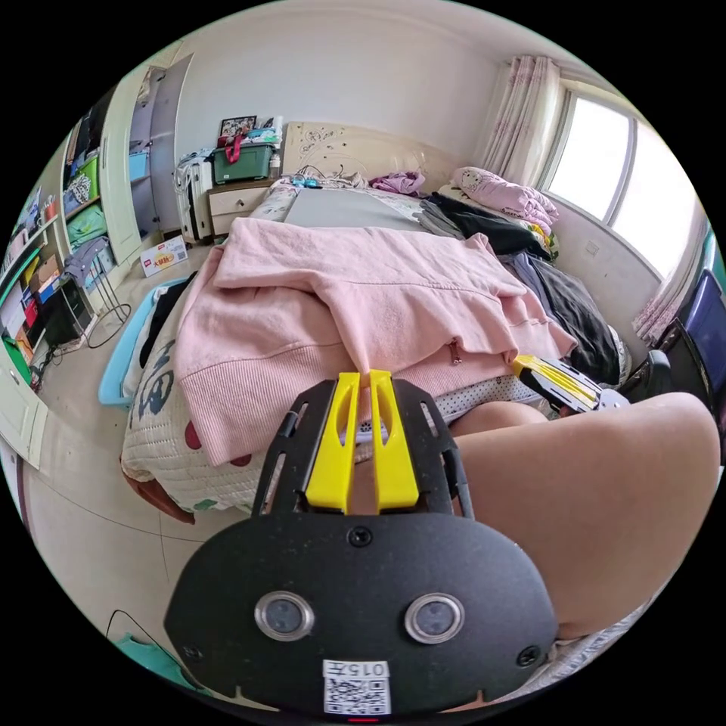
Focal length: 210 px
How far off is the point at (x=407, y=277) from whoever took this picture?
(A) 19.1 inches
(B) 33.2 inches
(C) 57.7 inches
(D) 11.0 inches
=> D
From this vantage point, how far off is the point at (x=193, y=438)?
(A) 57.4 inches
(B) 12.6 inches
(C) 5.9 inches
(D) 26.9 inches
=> C
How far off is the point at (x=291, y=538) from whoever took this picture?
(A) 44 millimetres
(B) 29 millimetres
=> A
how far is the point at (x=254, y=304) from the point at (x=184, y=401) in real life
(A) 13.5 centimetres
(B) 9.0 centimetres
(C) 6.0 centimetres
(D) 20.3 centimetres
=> A
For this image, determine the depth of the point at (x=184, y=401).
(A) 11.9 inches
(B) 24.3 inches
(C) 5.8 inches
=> C
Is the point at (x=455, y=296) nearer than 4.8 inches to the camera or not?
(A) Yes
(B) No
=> B
